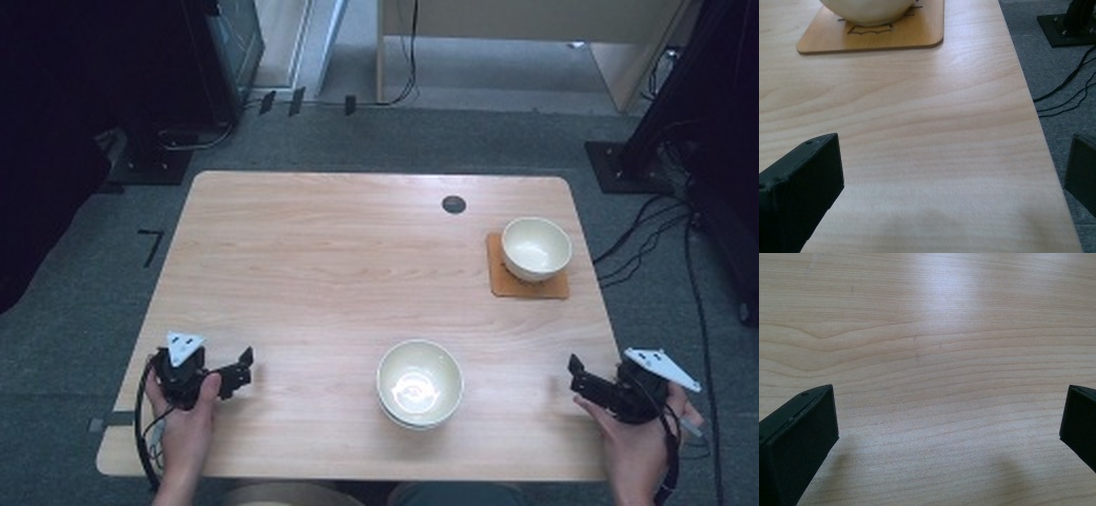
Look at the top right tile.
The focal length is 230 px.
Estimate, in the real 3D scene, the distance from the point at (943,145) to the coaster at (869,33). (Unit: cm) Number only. 14.1
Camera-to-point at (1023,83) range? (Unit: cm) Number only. 16.4
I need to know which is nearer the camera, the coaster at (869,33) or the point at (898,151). point at (898,151)
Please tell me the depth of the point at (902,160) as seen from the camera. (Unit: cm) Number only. 13.8
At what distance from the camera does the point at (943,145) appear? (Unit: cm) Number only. 14.2
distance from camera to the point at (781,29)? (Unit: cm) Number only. 25.0
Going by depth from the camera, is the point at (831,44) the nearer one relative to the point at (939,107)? no
